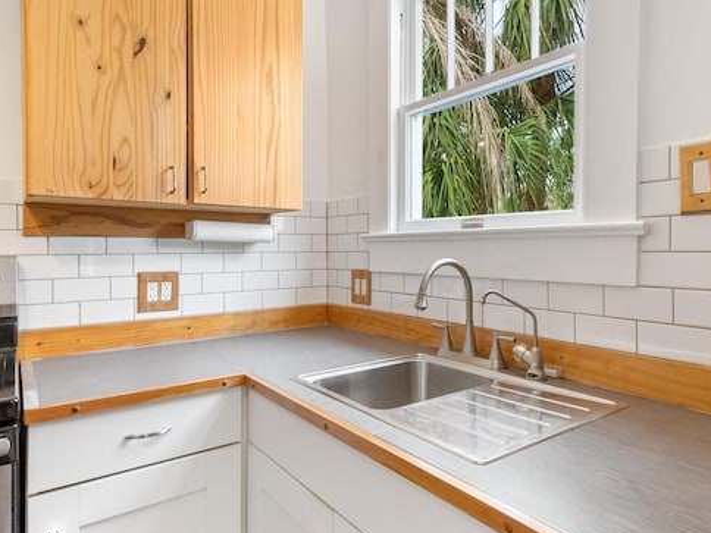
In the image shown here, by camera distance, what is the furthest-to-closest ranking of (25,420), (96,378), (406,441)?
1. (96,378)
2. (25,420)
3. (406,441)

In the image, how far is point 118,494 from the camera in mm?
1233

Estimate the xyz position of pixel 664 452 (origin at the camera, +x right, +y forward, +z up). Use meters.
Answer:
(0.50, 0.78, -0.30)

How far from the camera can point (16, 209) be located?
155 cm

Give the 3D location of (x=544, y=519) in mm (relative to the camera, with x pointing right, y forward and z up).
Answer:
(235, 622, -311)

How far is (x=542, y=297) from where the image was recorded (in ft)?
4.19

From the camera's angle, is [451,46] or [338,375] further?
[451,46]

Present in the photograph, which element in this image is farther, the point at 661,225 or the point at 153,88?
the point at 153,88

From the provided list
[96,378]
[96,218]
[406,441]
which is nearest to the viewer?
[406,441]

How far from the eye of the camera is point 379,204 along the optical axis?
1854 mm

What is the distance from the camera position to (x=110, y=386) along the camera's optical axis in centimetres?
127

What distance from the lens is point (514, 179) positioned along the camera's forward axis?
4.89ft

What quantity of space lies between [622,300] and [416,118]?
3.32ft

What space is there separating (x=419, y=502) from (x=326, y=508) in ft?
1.06

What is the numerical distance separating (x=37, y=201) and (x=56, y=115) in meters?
0.30

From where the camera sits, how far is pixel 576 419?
37.2 inches

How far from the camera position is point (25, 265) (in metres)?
1.57

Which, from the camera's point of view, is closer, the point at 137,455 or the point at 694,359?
the point at 694,359

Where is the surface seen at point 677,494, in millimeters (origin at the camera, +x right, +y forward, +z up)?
(434, 658, -305)

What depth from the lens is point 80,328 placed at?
5.40ft

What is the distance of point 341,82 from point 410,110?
1.47 feet

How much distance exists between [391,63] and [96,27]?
94 centimetres

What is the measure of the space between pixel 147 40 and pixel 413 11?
0.93m
